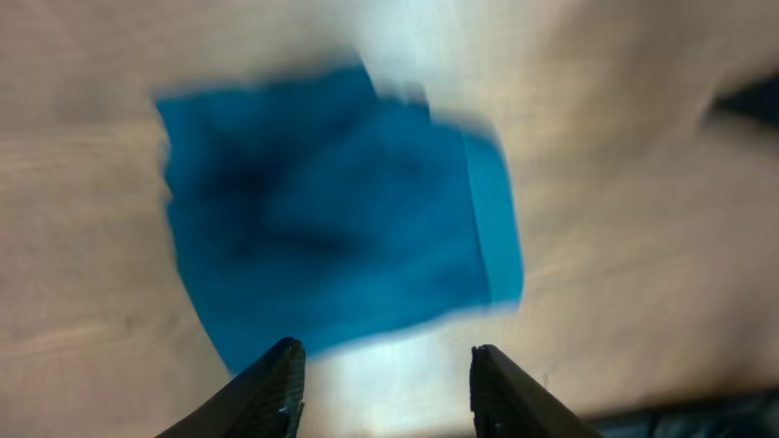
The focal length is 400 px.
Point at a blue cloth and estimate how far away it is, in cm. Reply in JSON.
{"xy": [342, 213], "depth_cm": 32.5}
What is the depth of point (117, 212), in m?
0.308
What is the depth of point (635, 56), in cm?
31.4
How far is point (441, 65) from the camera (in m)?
0.300
